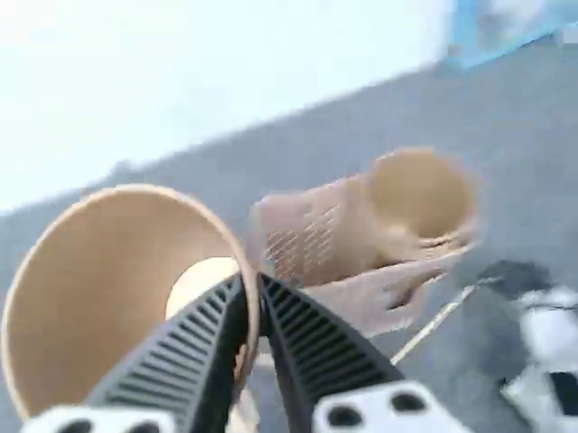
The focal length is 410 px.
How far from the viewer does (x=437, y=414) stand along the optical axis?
7.1cm

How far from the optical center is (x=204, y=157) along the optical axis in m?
0.502

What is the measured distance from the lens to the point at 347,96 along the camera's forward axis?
1.804 feet

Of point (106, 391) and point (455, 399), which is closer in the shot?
point (106, 391)

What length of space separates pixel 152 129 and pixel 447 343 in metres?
0.409

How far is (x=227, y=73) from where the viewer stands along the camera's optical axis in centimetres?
49.2

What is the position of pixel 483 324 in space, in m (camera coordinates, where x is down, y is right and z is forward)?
(0.094, 0.175, 0.366)

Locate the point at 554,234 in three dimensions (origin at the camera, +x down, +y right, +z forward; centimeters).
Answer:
(1.7, 27.3, 41.8)

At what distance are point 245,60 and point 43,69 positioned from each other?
21.2 cm

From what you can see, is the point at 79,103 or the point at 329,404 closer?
the point at 329,404

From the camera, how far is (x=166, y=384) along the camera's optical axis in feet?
0.275

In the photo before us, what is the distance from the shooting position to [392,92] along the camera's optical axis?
0.545 m

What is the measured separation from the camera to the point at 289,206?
12.53 inches

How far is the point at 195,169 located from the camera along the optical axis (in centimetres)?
49.4

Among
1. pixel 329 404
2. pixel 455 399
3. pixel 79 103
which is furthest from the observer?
pixel 79 103

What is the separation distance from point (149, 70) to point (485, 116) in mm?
406

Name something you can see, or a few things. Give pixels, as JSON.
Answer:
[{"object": "stacked cups", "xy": [420, 193]}, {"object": "basket", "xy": [312, 238]}, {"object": "paper cup", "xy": [100, 280]}]
